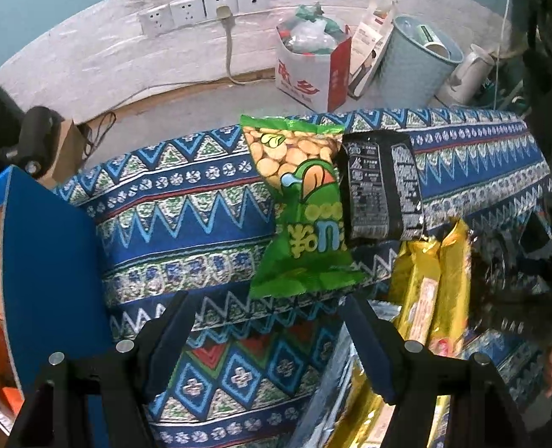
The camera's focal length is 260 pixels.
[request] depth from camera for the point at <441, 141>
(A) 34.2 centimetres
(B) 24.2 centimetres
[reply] (B) 24.2 centimetres
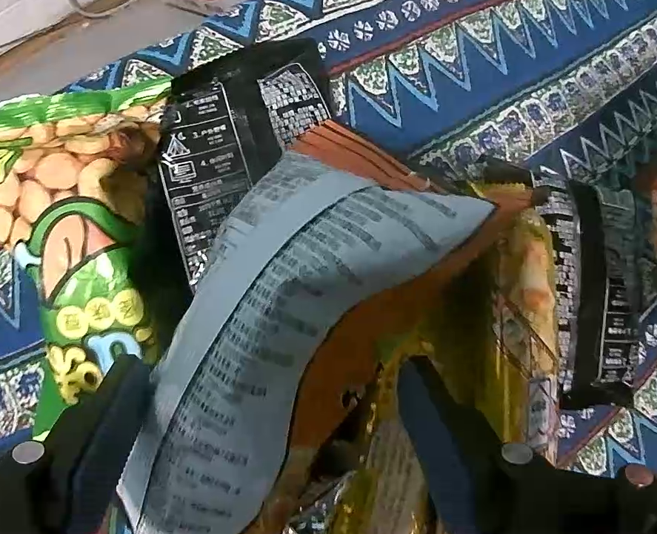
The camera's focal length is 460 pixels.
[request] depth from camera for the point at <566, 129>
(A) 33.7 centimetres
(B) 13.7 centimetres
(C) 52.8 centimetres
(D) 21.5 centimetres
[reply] (D) 21.5 centimetres
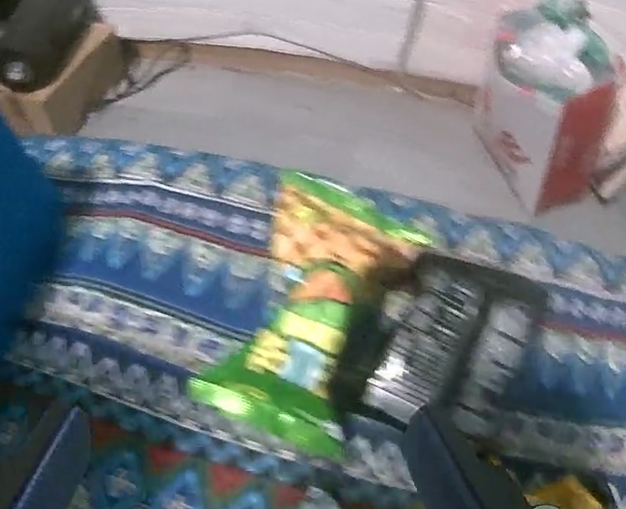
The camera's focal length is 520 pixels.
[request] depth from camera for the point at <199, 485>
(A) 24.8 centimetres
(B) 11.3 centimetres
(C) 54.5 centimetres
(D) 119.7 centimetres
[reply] (A) 24.8 centimetres
